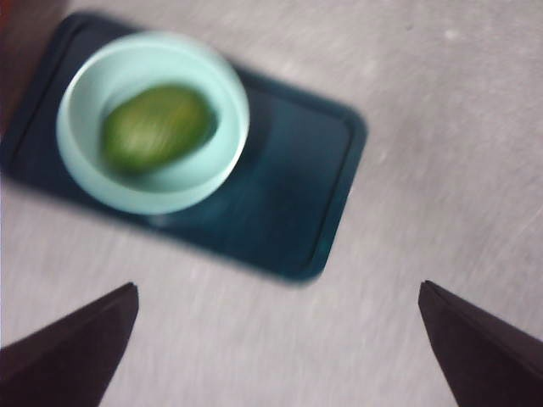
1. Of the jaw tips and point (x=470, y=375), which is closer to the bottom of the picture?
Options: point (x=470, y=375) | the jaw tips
point (x=470, y=375)
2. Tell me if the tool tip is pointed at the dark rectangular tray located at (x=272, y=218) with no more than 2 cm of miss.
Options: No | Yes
No
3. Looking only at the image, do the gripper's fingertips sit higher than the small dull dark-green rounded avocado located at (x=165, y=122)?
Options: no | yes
no
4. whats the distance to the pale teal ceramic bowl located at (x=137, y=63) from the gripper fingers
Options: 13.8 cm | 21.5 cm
21.5 cm
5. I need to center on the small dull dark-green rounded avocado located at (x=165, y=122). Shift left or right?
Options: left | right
left
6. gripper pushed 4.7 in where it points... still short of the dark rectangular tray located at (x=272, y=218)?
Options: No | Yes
Yes
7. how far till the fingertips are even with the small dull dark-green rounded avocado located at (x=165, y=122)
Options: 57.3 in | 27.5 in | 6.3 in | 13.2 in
6.3 in
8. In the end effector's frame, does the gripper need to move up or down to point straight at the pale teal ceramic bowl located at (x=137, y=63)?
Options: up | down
up
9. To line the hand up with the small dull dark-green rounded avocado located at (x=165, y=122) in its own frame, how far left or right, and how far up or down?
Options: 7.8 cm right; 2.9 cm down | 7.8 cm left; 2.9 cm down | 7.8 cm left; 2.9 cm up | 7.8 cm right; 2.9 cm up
7.8 cm left; 2.9 cm up
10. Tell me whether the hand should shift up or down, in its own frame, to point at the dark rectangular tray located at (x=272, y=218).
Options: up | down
down
